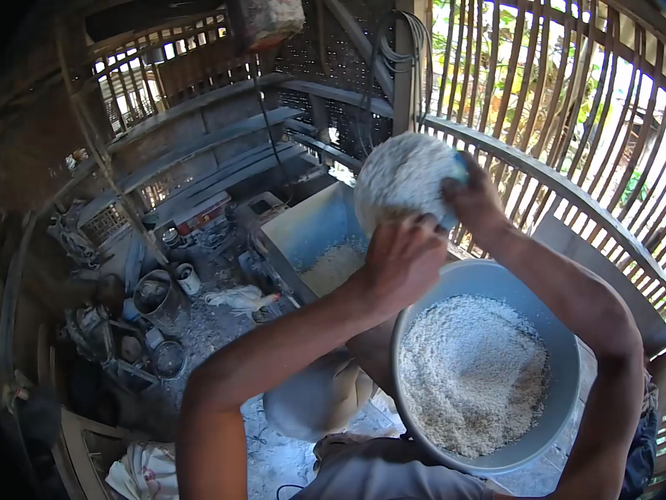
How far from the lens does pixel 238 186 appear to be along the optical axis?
238.6 cm

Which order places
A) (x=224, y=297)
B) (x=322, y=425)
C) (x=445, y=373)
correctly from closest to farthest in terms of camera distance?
(x=445, y=373) → (x=322, y=425) → (x=224, y=297)

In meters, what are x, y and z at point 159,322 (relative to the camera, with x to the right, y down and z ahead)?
(-1.090, 0.449, 1.277)

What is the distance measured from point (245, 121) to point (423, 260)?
5.911ft

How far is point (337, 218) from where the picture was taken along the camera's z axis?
598 mm

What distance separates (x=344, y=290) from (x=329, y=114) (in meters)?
1.42

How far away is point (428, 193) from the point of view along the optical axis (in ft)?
1.01

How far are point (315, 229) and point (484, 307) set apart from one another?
0.45 metres

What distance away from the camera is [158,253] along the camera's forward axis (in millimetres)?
1401

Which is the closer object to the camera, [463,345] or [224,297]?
[463,345]

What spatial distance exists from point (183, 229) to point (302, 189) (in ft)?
3.00

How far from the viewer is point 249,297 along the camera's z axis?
1299 millimetres

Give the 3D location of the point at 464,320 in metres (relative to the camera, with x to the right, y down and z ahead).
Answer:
(0.309, 0.169, 0.529)

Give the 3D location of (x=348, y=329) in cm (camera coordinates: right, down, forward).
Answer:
(1.4, 7.9, 24.6)

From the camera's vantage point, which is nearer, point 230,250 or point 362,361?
point 362,361

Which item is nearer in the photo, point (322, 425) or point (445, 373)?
point (445, 373)

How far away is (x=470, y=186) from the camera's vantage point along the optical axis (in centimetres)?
26.0

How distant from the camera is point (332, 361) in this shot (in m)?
0.73

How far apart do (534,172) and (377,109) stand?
71.8 centimetres

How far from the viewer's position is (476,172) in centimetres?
26.7

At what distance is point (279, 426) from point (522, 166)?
138.2 cm

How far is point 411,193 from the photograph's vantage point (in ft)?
1.02

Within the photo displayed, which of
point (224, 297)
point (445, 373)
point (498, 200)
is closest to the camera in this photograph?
point (498, 200)
